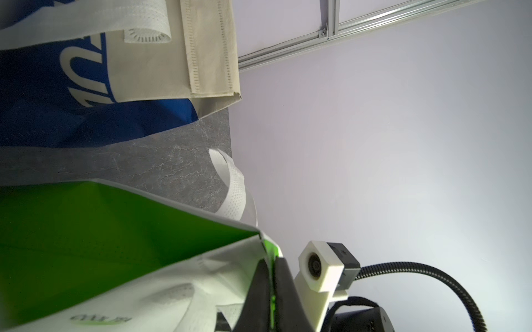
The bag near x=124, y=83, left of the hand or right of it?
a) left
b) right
a
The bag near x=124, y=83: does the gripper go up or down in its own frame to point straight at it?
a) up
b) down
a
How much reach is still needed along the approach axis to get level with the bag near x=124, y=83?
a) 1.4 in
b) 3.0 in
b
